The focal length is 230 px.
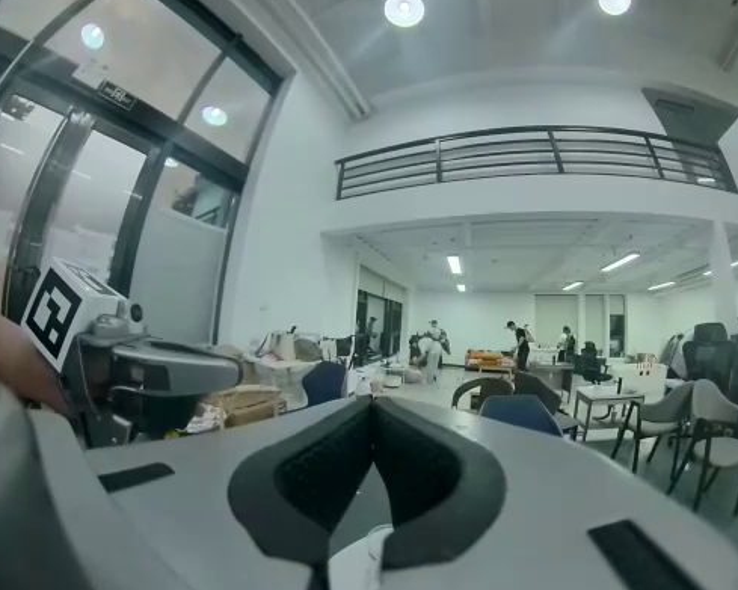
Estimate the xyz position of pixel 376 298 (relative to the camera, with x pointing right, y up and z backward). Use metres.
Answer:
(0.197, -0.081, -5.937)

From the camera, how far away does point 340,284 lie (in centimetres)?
402.8

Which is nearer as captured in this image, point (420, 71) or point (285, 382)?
point (285, 382)

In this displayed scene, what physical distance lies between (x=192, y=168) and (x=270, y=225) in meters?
1.17

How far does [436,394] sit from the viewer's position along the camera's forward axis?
482.0 cm

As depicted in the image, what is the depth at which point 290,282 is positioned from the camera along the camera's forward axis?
2990 mm

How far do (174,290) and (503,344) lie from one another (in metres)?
7.85

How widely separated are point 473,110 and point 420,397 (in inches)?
214.74

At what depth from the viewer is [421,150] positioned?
3102 mm

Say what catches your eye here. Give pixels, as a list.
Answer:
- cup [369, 557]

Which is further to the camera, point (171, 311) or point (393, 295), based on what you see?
point (393, 295)

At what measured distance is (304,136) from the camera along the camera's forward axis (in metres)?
2.94

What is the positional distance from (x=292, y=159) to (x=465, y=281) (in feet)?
17.81

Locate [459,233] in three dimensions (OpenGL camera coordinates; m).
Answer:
(1.505, 1.016, -3.538)

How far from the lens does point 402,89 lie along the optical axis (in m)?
3.23

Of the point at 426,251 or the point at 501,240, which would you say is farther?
the point at 426,251

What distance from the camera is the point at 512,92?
8.428ft

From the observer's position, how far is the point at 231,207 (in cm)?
249.2
